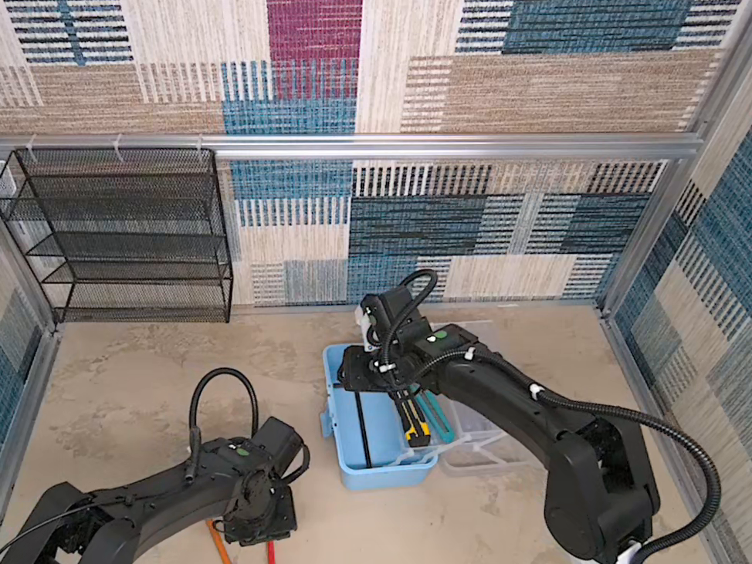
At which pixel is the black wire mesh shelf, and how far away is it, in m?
(103, 234), 1.125 m
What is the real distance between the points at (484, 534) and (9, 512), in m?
0.77
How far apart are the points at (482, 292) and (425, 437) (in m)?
0.47
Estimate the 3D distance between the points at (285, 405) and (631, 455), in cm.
64.4
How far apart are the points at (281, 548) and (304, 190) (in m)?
0.62
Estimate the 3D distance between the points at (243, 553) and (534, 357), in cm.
67.2
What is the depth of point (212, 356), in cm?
117.1
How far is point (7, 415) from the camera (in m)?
1.11
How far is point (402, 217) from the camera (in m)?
1.12
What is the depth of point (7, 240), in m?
1.07
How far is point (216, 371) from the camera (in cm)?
84.5
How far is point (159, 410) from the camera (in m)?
1.08
